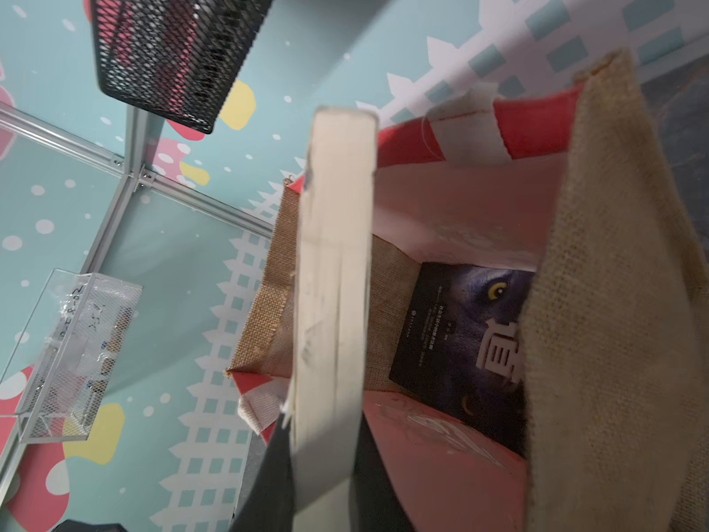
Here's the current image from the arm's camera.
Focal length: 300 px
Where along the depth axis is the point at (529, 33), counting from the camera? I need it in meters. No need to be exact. 0.32 m
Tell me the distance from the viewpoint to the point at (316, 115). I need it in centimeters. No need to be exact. 7 cm
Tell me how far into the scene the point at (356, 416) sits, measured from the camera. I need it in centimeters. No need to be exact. 7 cm
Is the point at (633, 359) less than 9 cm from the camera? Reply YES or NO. NO
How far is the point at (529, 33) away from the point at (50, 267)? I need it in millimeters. 866 mm
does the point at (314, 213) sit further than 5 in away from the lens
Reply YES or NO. NO
